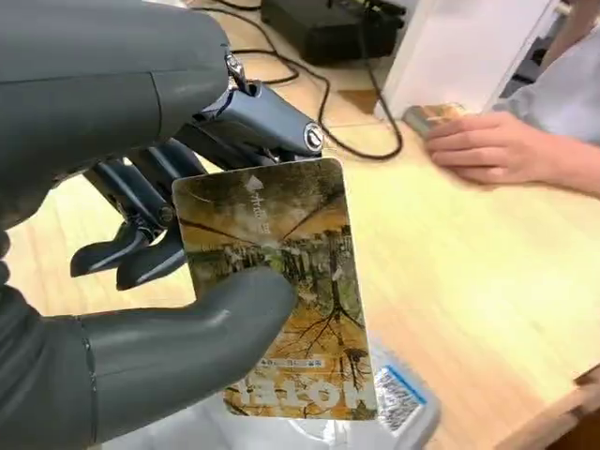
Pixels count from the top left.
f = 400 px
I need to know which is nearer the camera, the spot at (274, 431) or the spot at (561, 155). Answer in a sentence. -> Between the spot at (274, 431) and the spot at (561, 155), the one that comes first in depth is the spot at (274, 431).
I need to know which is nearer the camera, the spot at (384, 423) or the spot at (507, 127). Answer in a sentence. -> Between the spot at (384, 423) and the spot at (507, 127), the one that comes first in depth is the spot at (384, 423).
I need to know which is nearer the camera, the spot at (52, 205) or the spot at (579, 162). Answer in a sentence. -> Between the spot at (52, 205) and the spot at (579, 162), the one that comes first in depth is the spot at (52, 205).
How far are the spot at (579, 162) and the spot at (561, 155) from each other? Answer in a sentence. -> The spot at (579, 162) and the spot at (561, 155) sit about 0.9 inches from each other.
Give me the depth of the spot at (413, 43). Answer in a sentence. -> The distance from the camera to the spot at (413, 43) is 14.3 inches.
